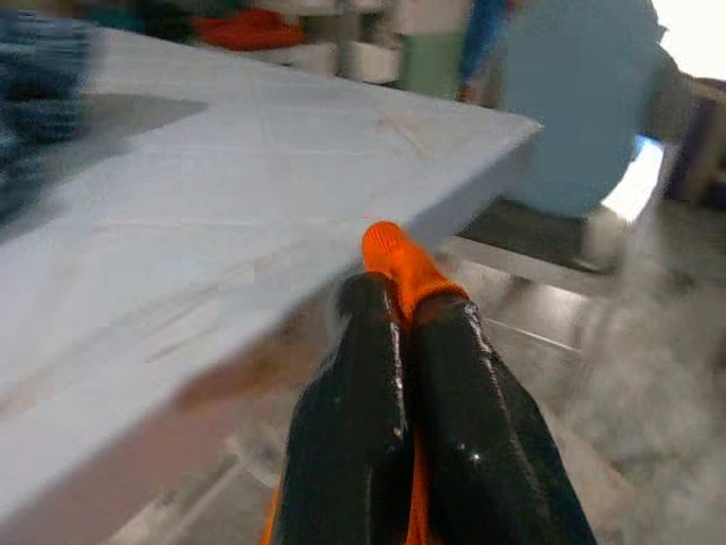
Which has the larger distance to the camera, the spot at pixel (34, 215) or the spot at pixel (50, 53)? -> The spot at pixel (50, 53).
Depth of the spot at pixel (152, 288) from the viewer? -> Approx. 200 mm.
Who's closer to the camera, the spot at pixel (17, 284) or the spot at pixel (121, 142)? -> The spot at pixel (17, 284).
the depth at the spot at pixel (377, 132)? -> Approx. 406 mm.
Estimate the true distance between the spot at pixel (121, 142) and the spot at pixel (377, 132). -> Approx. 204 mm.
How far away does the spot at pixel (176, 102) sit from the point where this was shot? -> Approx. 449 mm.
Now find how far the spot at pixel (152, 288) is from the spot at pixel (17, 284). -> Approx. 58 mm.
